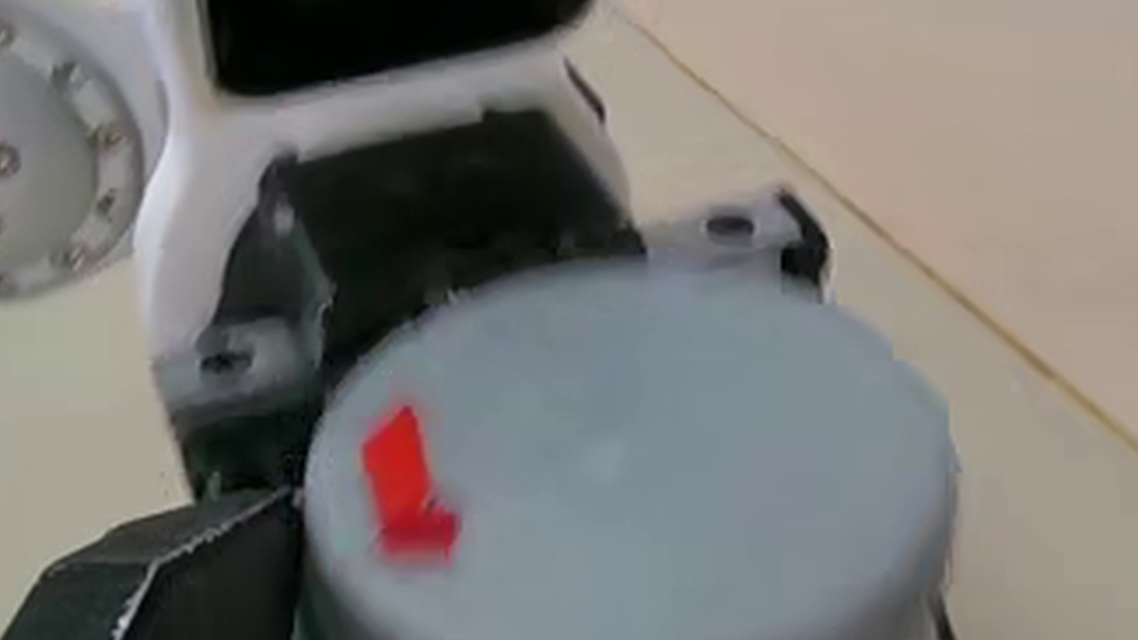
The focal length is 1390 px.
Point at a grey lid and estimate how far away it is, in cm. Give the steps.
Position in the image: (695, 470)
Edges: (306, 482), (954, 482)
Size in the image = 954 - 306 = 648 px
Actual size ≈ 4.6 cm
Distance from the camera = focal length × actual size / size in the image = 1390 × 4.6 / 648 = 9.9 cm
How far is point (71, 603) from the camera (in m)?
0.073
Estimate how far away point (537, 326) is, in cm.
11.2
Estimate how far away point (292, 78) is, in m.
0.131
